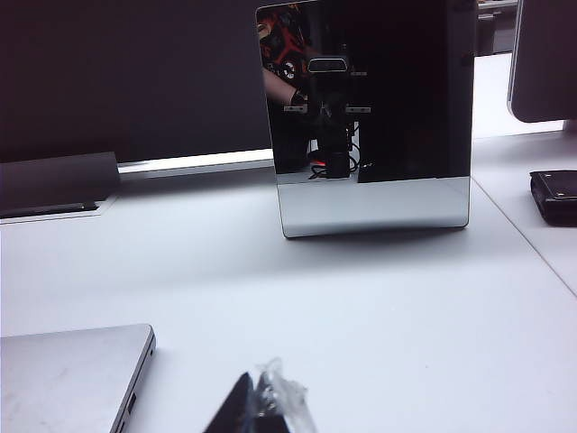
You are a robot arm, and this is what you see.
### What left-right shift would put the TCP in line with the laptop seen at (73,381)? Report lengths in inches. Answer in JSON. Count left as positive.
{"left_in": 5.7}

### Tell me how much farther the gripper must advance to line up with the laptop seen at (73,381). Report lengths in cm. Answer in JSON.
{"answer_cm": 11.6}

